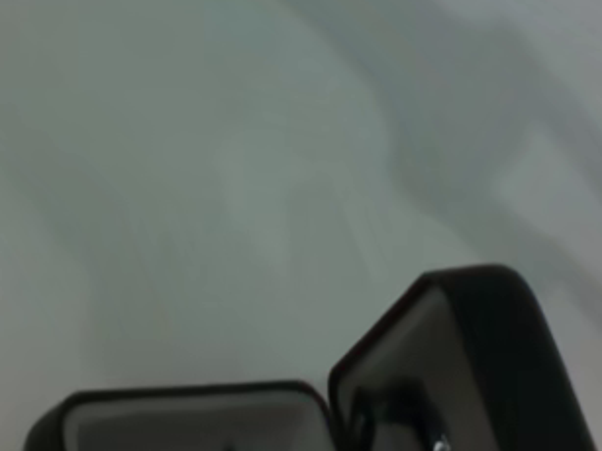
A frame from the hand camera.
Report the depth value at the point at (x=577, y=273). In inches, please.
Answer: About 14.2in
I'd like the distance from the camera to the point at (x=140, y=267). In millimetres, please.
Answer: About 267mm
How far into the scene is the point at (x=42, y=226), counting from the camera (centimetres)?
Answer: About 25.7cm
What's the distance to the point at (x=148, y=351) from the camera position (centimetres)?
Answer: About 25.9cm
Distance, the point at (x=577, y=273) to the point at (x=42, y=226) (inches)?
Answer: About 6.8in
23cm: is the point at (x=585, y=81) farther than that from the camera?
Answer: Yes
